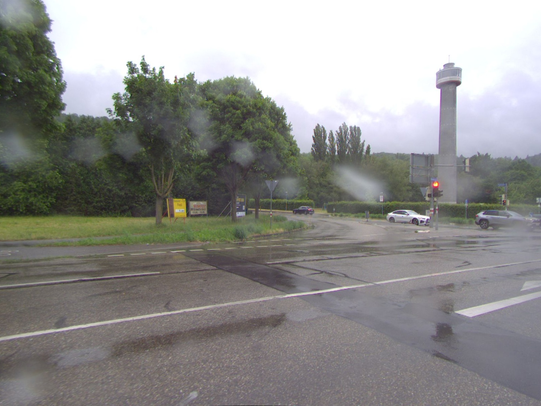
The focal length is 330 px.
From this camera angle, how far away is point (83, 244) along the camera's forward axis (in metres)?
11.8

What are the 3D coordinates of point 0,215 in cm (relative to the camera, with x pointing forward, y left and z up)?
(3175, 2681, -114)

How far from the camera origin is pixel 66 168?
3877cm

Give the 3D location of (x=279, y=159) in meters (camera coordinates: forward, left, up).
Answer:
(27.46, -0.75, 3.46)

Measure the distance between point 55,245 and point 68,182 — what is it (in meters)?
31.5

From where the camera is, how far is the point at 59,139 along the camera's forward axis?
132 ft

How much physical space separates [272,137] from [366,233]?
10.1 metres

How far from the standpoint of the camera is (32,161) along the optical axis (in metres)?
36.1

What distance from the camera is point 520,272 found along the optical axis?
7.88 m

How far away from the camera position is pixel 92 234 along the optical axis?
14.5 meters

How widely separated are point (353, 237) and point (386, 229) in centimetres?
609

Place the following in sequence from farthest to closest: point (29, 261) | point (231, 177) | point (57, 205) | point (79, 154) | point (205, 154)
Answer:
point (79, 154), point (57, 205), point (231, 177), point (205, 154), point (29, 261)

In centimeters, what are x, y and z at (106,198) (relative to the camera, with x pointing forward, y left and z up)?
(3976, 2003, 49)

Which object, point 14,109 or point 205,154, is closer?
point 14,109

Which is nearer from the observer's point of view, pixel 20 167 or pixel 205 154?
pixel 205 154

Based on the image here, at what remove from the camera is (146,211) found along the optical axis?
42.1m

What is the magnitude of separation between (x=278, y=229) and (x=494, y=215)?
2149 centimetres

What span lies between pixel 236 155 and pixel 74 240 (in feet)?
44.9

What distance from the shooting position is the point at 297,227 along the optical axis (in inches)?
888

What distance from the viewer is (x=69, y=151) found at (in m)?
40.5

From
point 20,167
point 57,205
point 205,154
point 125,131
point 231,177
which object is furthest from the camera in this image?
point 57,205

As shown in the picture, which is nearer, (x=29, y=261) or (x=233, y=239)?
(x=29, y=261)

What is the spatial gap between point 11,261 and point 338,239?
40.2 feet
